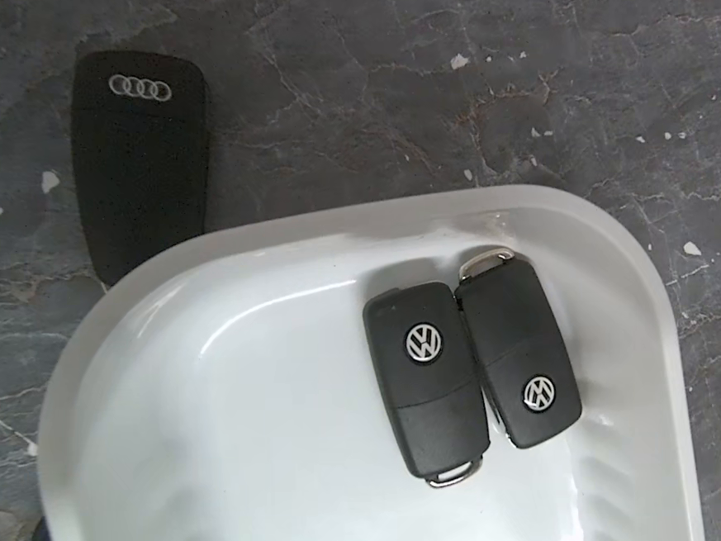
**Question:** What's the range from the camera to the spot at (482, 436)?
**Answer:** The depth is 19 cm.

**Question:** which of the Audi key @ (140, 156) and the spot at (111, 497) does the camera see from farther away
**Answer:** It's the Audi key @ (140, 156).

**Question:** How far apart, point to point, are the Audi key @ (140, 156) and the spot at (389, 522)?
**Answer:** About 14 cm, straight-line.

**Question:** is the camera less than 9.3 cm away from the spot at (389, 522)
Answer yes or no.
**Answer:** No

